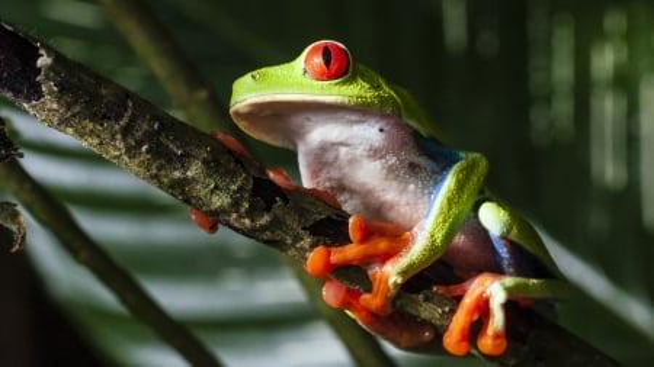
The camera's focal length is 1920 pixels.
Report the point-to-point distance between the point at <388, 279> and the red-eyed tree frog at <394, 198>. Around 38 mm
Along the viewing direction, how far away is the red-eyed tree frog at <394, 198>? Around 312 mm
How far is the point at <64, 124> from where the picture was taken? Around 245 mm
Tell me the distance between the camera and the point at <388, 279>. Around 276 mm
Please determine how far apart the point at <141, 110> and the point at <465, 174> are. Around 64 mm
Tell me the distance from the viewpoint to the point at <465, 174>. Around 295 mm
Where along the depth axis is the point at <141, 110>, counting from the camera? Around 251 mm
